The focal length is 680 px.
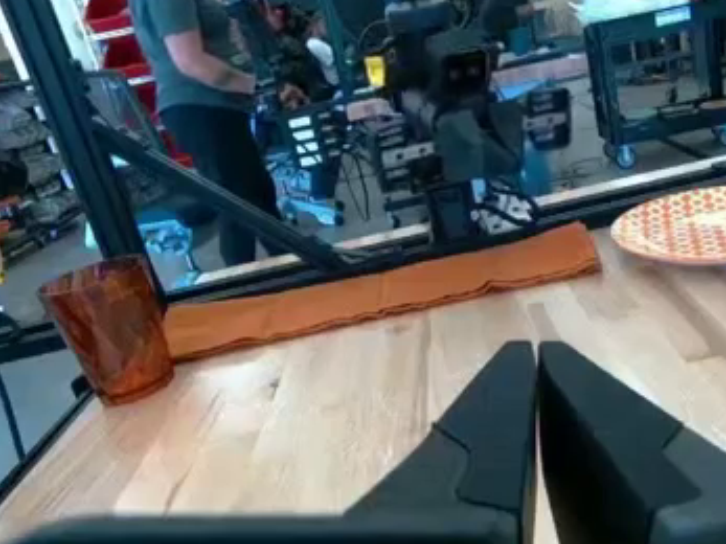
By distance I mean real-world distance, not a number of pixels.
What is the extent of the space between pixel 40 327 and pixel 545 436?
898 millimetres

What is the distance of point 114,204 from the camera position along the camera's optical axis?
0.773 m

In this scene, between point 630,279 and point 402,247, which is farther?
point 402,247

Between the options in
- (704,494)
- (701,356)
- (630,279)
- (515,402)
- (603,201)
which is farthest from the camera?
(603,201)

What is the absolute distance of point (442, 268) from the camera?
72.2 cm

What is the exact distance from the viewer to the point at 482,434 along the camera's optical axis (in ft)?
0.236

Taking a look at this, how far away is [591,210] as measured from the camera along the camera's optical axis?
2.524 ft

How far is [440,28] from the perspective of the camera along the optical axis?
0.598m

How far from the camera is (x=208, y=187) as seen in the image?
31.05 inches

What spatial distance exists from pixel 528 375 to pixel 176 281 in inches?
34.62

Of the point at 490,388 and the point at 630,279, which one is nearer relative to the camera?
the point at 490,388

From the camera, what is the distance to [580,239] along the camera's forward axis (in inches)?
27.49

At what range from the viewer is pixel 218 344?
0.693 meters

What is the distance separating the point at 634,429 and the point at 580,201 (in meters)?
0.774

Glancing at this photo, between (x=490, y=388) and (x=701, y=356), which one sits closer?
(x=490, y=388)

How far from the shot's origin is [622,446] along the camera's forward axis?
0.068 m

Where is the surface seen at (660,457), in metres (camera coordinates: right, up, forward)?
(0.030, -0.019, 0.064)

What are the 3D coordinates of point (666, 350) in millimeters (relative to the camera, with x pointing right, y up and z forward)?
(219, -57, 464)

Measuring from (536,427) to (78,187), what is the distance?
0.753 m

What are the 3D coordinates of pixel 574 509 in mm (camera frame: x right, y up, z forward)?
(26, -29, 80)

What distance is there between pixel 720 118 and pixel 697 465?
387.3cm

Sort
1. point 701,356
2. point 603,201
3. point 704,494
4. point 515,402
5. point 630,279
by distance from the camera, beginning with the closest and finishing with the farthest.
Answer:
point 704,494
point 515,402
point 701,356
point 630,279
point 603,201

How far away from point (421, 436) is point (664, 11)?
3540 mm
